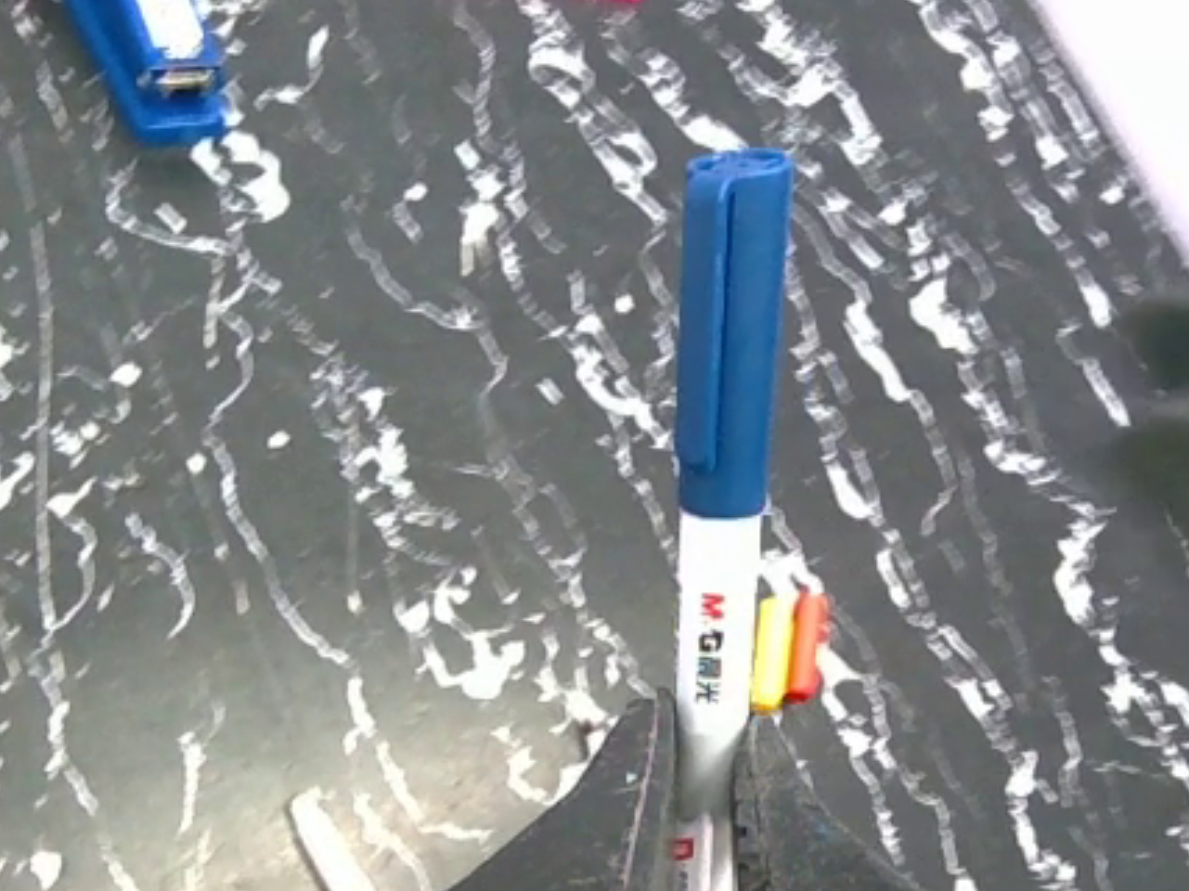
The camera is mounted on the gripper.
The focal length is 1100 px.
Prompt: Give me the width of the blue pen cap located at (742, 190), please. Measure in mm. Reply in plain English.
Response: 11 millimeters or so.

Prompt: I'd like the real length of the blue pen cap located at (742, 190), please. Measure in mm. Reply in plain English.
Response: It's about 40 millimeters long.

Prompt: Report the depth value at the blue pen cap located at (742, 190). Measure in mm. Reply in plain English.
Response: The blue pen cap located at (742, 190) sits about 112 millimeters away.

